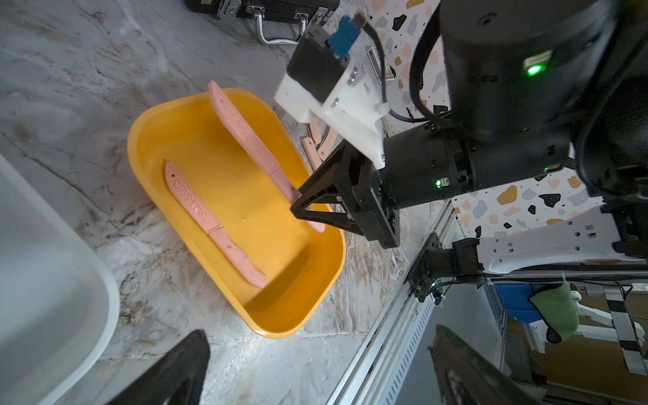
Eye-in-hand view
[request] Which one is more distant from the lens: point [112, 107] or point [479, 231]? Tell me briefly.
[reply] From the camera's viewpoint, the farther of point [112, 107] and point [479, 231] is point [479, 231].
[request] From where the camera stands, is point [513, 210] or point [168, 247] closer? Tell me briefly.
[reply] Depth-wise, of point [513, 210] and point [168, 247], the nearer is point [168, 247].
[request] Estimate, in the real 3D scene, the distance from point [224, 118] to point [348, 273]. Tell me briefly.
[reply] Measured point to point, point [224, 118] and point [348, 273] are 299 mm apart.
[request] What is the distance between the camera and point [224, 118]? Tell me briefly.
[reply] The depth of point [224, 118] is 193 mm.
